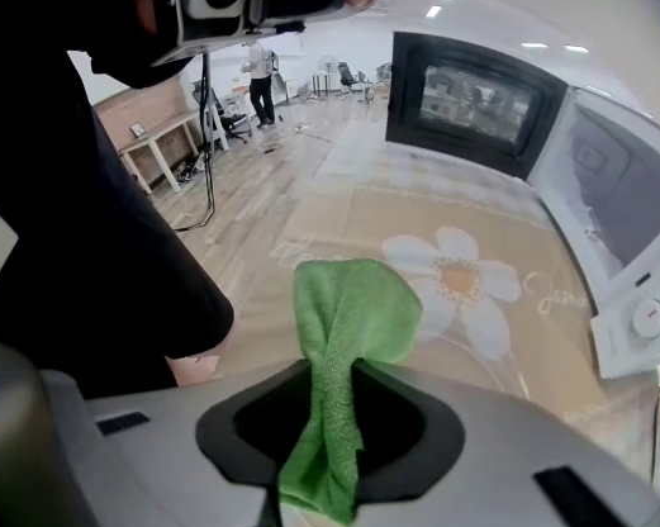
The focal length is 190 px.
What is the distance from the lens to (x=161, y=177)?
220.2 cm

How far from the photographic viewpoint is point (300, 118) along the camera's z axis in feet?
10.139

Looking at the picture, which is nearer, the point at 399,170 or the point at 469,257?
the point at 469,257

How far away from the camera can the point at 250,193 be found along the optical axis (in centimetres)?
165.2

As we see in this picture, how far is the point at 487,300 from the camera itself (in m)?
0.171

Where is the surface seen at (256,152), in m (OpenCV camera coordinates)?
(-0.967, -1.465, 2.245)

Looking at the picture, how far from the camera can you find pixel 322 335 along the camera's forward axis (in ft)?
0.359

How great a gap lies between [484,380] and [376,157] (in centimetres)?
40.7

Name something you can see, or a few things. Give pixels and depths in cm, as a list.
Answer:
- worktop (341,218): 25.6 cm
- green cloth (354,312): 11.2 cm

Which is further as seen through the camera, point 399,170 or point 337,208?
point 399,170

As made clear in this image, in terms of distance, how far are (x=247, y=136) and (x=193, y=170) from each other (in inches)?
47.23

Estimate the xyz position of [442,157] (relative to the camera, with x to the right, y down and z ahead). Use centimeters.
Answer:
(25.8, -24.4, 37.2)

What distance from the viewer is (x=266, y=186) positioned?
168.3cm

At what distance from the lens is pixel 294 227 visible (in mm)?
250

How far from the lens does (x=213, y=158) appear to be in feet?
7.720

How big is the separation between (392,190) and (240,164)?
244.1 centimetres

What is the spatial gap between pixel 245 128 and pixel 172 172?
5.109 feet

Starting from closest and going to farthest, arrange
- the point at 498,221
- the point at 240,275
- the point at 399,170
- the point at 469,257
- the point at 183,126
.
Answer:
1. the point at 469,257
2. the point at 498,221
3. the point at 399,170
4. the point at 240,275
5. the point at 183,126
